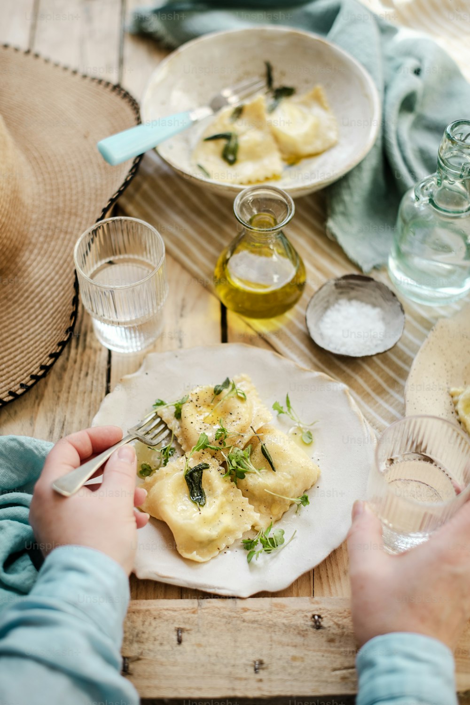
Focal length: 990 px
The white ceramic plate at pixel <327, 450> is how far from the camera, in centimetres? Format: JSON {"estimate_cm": 72.5}
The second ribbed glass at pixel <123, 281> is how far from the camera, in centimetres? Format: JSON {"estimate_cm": 80.3}
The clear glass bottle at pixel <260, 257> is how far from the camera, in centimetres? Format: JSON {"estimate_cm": 78.5}
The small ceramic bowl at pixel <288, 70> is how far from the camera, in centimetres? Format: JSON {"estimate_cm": 92.9}
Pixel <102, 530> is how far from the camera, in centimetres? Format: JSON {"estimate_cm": 63.0}
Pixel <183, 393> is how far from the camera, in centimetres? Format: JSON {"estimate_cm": 75.3}
